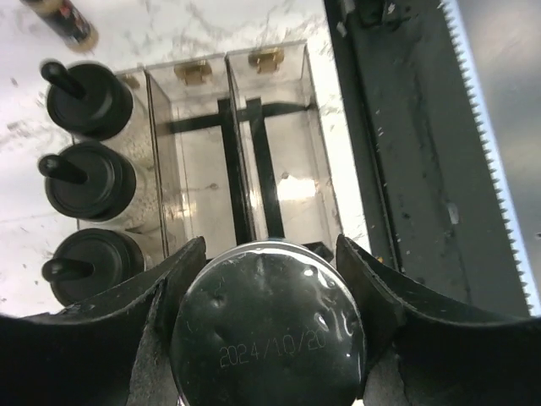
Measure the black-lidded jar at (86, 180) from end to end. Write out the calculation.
Real size ≈ 9.9 cm
Edges: (39, 166), (156, 201)
Apparent size = √((156 - 39)² + (201 - 166)²) = 122 px
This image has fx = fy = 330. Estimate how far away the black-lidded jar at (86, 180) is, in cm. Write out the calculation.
Depth = focal length × real size / apparent size = 330 × 9.9 / 122 = 26.8 cm
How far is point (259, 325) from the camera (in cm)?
9.9
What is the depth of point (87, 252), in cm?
23.8
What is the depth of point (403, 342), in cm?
7.2
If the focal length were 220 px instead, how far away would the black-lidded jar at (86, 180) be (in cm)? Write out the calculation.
Depth = focal length × real size / apparent size = 220 × 9.9 / 122 = 17.9 cm
